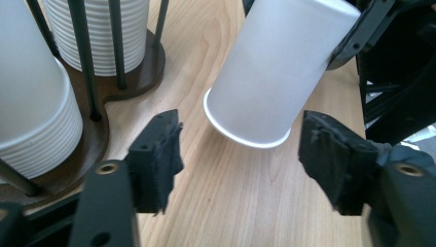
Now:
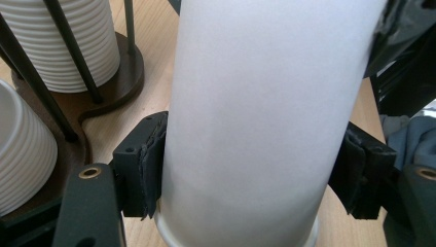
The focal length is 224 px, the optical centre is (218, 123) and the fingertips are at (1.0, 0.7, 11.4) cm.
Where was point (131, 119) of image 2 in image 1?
[148, 109]
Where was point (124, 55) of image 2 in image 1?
[149, 48]
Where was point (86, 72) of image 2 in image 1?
[121, 60]
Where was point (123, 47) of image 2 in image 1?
[149, 42]
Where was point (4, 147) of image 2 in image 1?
[47, 122]
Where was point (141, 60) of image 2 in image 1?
[163, 55]
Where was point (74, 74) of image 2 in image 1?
[109, 59]
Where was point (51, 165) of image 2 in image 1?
[77, 140]
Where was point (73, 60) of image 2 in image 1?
[113, 46]
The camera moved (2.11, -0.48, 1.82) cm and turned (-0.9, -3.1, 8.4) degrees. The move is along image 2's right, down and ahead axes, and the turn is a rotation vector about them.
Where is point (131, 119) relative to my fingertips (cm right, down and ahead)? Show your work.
Match in image 1: (148, 109)
Lens distortion: small
Without the rotation = (148, 109) rotated by (0.9, 3.1, -8.4) degrees = (159, 115)
Parallax in x = 159 - 131 = 28 px
Pixels from centre = 159 - 218 = -59 px
Depth = (focal length * move right - pixels from centre * move ahead) / parallax = (224 * 2.11 - (-59) * 1.82) / 28 = (472.64 - (-107.38)) / 28 = 580.02 / 28 = 20.7 cm
Right of the camera = (x - centre x) * depth / focal length = (131 - 218) * 20.7 / 224 = -8.0 cm
Down from the camera = (y - centre y) * depth / focal length = (119 - 123) * 20.7 / 224 = -0.4 cm
Offset = (right, down, depth) - fingertips = (-8.0, -0.4, 20.7) - (1.0, 0.7, 11.4) = (-9.0, -1.1, 9.3) cm
Would closing now pinch that exact spot? no
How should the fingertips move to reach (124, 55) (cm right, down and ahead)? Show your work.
Match in image 1: (149, 48)
Lens distortion: small
Without the rotation = (149, 48) rotated by (0.9, 3.1, -8.4) degrees = (151, 55)
Parallax in x = 151 - 124 = 27 px
Pixels from centre = 151 - 218 = -67 px
Depth = (focal length * move right - pixels from centre * move ahead) / parallax = (224 * 2.11 - (-67) * 1.82) / 27 = (472.64 - (-121.94)) / 27 = 594.58 / 27 = 22.0 cm
Right of the camera = (x - centre x) * depth / focal length = (124 - 218) * 22.0 / 224 = -9.2 cm
Down from the camera = (y - centre y) * depth / focal length = (55 - 123) * 22.0 / 224 = -6.7 cm
Offset = (right, down, depth) - fingertips = (-9.2, -6.7, 22.0) - (1.0, 0.7, 11.4) = (-10.2, -7.4, 10.6) cm
Would closing now pinch that exact spot? no
